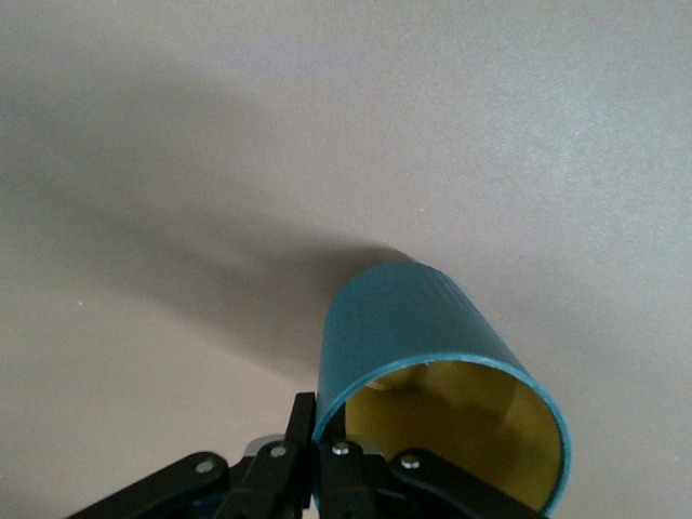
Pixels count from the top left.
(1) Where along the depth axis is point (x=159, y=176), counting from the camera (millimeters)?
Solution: 219 mm
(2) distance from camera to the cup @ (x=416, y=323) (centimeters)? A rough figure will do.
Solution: 13 cm
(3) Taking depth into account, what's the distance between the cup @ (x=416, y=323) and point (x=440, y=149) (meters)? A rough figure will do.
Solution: 0.11 m
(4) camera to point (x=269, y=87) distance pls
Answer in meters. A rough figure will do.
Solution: 0.20 m
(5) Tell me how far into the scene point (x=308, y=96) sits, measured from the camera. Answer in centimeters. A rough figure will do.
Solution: 20 cm
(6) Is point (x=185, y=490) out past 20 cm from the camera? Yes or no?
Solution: no
